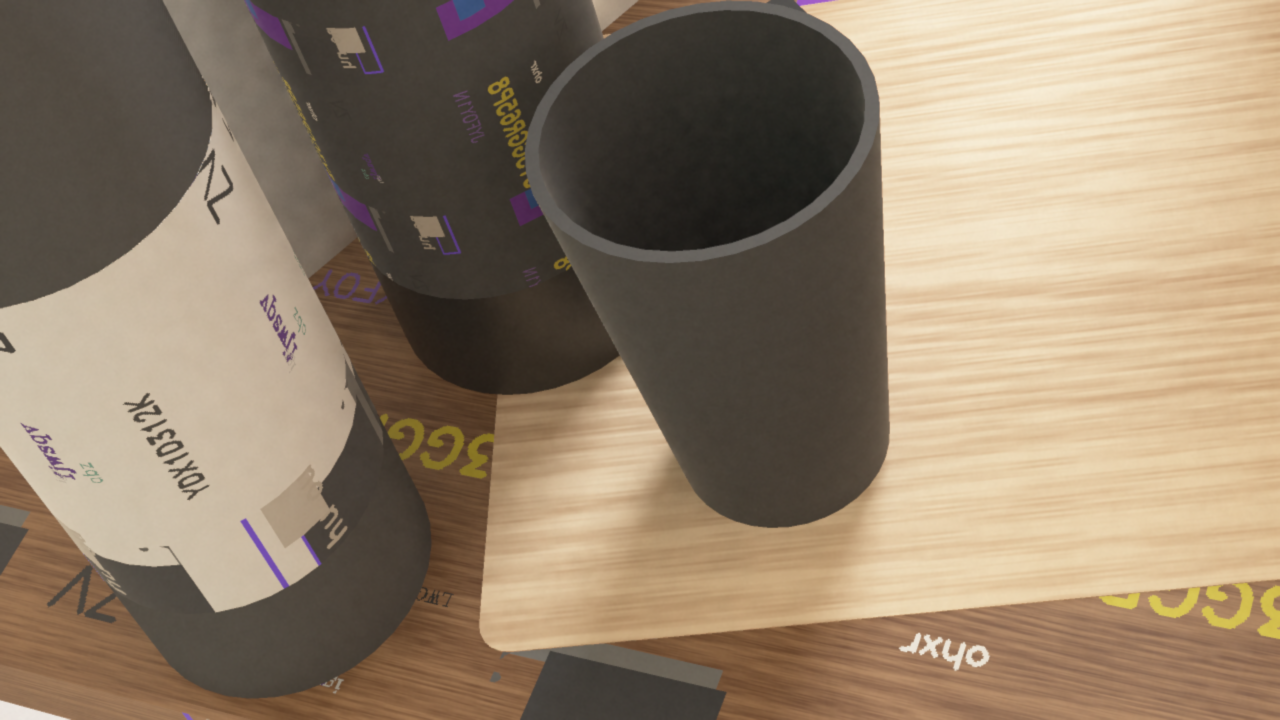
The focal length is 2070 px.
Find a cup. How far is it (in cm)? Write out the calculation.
Location: (755, 312)
Endpoints: (574, 270), (884, 260)
Size in the image = sqrt((884 - 574)^2 + (270 - 260)^2) = 310 px
Actual size: about 6.8 cm
Depth = focal length * actual size / size in the image = 2070 * 6.8 / 310 = 45.4 cm
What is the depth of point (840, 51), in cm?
43.7
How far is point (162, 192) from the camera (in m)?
0.391
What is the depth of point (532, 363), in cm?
53.5
